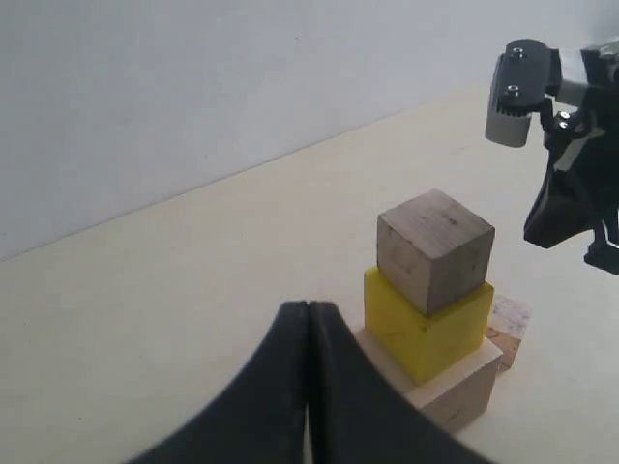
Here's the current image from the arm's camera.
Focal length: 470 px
(1) Which has less clearance from the photo's bottom edge, the wooden cube located at (432,244) or the yellow cube located at (427,343)?
Solution: the yellow cube
(2) Does a leftward nudge carry the yellow cube located at (427,343) toward the centre or away from the centre of the image?
Solution: toward the centre
(3) Which side edge of the image, right or left, would the small cube located at (452,400) reach if pushed sideways along the longest route out?
Solution: left
